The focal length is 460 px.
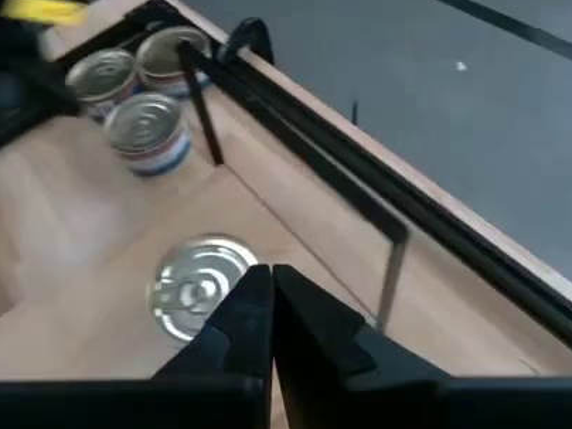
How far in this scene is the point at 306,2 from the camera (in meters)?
2.06

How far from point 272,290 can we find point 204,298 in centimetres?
22.6

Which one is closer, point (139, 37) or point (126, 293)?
point (126, 293)

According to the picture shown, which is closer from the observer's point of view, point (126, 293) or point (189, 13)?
point (126, 293)

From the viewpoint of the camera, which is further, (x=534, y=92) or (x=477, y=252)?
(x=534, y=92)

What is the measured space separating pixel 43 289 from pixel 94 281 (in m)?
0.05

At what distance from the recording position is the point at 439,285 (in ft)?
1.27

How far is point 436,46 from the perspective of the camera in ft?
5.95

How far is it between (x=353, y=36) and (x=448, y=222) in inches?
66.02

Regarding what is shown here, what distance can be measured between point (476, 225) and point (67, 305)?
1.192 ft

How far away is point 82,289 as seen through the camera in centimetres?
41.2

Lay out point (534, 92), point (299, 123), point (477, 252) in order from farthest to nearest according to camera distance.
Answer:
1. point (534, 92)
2. point (299, 123)
3. point (477, 252)

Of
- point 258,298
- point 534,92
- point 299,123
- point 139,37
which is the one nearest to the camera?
point 258,298

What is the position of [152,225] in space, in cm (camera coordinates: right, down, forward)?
(-13.2, 1.1, 44.2)

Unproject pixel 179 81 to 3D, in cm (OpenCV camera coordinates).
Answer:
(-12.2, -15.1, 50.9)

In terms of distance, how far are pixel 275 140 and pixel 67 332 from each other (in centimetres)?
27.5

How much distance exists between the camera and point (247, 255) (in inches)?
12.82

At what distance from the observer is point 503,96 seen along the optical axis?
1650mm

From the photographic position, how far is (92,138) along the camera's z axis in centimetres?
51.8

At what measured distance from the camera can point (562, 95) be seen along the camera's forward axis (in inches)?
64.06

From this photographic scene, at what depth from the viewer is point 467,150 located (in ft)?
5.09

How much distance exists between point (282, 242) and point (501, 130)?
1.42 metres

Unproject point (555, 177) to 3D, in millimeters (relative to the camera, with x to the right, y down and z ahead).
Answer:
(798, -111, 1469)
